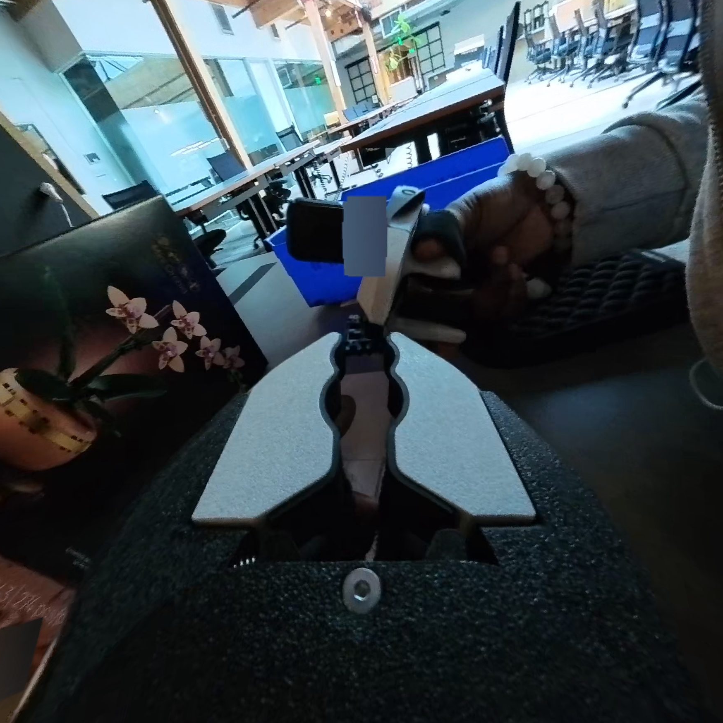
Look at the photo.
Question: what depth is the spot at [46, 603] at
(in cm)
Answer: Approx. 19.0 cm

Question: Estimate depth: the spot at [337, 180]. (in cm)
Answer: Approx. 439.2 cm

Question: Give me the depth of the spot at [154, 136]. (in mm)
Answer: Approx. 4086 mm

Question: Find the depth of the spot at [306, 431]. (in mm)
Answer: Approx. 83 mm

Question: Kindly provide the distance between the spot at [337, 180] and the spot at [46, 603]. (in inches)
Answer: Approx. 193.4 in

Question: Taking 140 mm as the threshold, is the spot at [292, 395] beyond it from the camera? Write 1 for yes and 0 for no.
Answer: 0

